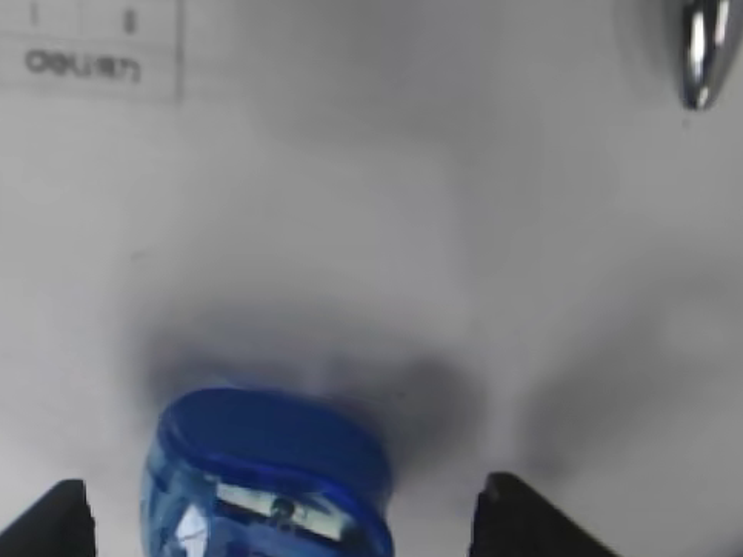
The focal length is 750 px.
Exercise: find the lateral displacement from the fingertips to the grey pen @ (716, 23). 46 millimetres right
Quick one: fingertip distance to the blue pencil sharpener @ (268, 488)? about 10 millimetres
